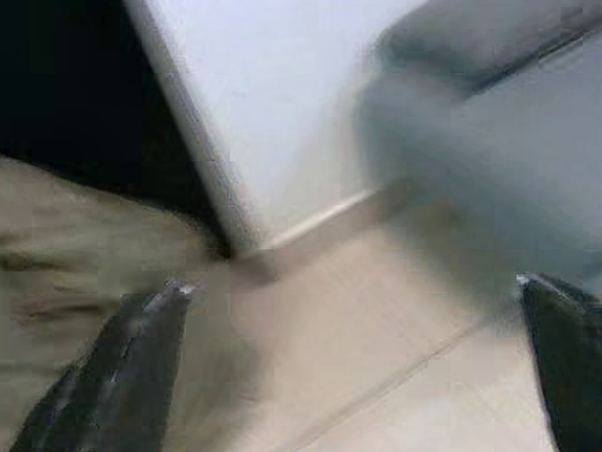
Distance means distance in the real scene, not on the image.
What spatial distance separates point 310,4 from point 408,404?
2.183ft

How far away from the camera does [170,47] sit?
0.85 meters

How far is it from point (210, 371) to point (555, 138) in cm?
61.0

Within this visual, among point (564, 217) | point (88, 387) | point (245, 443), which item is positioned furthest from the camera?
point (245, 443)

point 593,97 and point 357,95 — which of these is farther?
point 357,95

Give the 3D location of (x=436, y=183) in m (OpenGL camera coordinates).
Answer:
(0.224, 0.071, -0.926)

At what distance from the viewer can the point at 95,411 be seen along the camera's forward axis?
73 mm

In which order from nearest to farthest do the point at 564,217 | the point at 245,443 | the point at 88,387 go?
the point at 88,387, the point at 564,217, the point at 245,443

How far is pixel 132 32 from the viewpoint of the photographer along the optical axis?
2.773ft

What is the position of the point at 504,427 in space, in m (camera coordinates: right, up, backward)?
(0.310, -0.307, -0.839)

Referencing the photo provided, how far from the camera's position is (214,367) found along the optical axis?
34.35 inches

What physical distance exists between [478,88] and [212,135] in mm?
439

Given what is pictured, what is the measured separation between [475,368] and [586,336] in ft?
2.94

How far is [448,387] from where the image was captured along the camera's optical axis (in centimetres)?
90.3

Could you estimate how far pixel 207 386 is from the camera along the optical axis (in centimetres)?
86.6

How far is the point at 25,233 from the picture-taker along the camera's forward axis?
763 mm

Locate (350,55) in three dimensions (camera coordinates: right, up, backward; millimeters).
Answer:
(86, 300, -980)

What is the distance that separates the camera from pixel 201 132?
94.7 centimetres

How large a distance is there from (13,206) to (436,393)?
0.70m

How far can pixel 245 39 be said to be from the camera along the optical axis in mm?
888

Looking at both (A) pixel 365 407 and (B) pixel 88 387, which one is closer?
(B) pixel 88 387

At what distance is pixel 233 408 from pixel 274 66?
567 mm

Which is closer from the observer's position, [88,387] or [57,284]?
[88,387]
